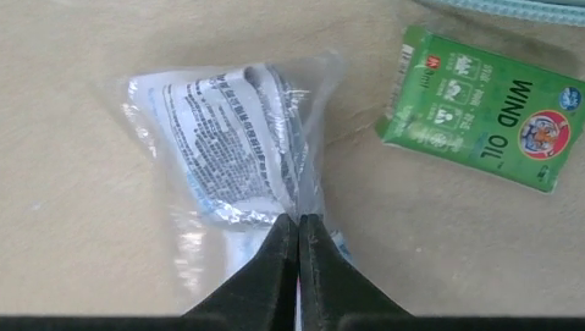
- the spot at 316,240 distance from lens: 11.8 centimetres
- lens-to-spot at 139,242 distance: 19.5 centimetres
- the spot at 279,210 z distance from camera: 16.1 centimetres
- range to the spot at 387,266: 19.0 centimetres
